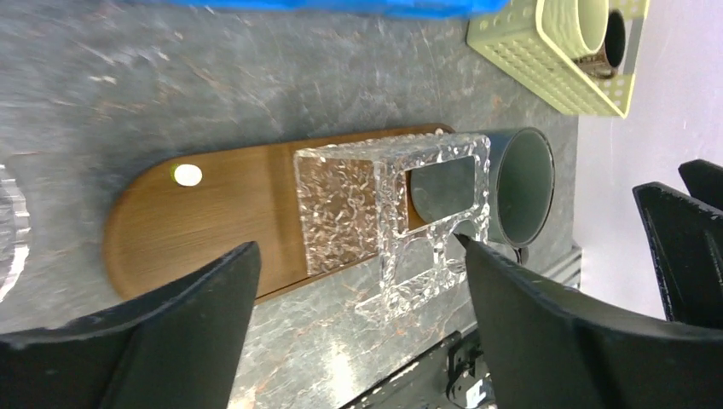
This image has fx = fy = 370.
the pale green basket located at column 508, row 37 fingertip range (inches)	11.8
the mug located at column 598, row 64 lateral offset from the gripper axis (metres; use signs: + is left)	-0.274
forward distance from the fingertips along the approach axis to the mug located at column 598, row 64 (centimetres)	31.6
